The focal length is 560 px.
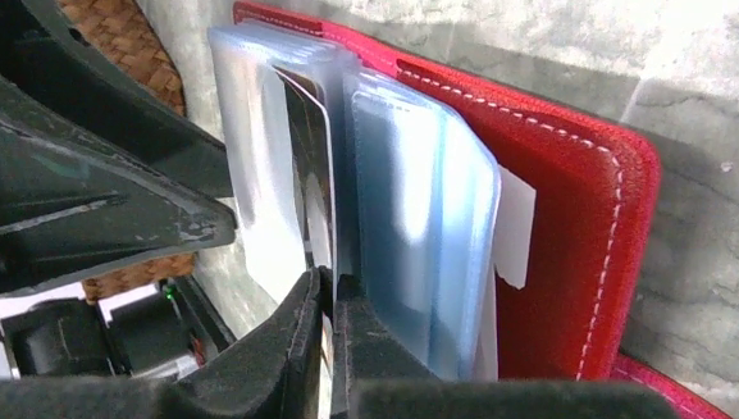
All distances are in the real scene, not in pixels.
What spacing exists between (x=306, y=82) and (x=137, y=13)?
242 millimetres

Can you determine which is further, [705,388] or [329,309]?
[329,309]

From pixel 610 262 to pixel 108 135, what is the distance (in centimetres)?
17.7

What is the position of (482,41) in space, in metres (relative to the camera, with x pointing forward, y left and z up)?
(0.105, -0.021, 0.031)

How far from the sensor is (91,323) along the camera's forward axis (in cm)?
44.3

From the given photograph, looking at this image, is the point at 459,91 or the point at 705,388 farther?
the point at 459,91

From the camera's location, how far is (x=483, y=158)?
0.10 meters

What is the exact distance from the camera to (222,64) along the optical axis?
0.17m

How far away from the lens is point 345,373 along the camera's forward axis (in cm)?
8.1

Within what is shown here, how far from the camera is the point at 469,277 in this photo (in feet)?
0.35

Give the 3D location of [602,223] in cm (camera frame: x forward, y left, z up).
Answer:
(9.0, -3.7, -0.2)

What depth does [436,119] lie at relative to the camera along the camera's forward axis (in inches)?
4.19

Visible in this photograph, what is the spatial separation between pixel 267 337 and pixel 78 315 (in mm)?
410

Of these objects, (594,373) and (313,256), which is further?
(313,256)

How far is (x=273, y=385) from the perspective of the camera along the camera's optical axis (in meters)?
0.07

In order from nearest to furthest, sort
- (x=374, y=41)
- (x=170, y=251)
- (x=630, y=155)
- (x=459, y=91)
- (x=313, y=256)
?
1. (x=630, y=155)
2. (x=459, y=91)
3. (x=374, y=41)
4. (x=313, y=256)
5. (x=170, y=251)

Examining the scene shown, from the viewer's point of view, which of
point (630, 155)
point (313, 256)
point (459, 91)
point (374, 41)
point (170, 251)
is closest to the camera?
point (630, 155)

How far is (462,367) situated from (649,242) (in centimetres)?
4.6

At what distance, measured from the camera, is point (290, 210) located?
0.523 feet

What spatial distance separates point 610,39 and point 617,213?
0.087 feet

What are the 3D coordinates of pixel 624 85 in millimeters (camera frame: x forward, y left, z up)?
(83, -38, 18)

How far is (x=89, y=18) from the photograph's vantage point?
1.029 feet
